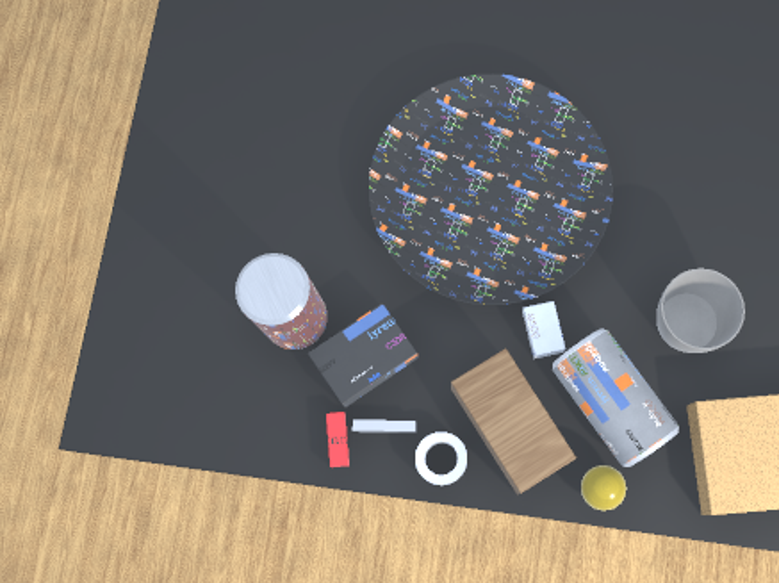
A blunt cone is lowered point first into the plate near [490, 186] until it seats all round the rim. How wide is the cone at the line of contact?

about 24.8 centimeters

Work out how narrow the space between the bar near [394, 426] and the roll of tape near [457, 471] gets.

about 1.1 centimeters

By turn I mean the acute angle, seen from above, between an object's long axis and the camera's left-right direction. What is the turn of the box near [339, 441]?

about 85°

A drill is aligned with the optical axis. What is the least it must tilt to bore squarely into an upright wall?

about 75°

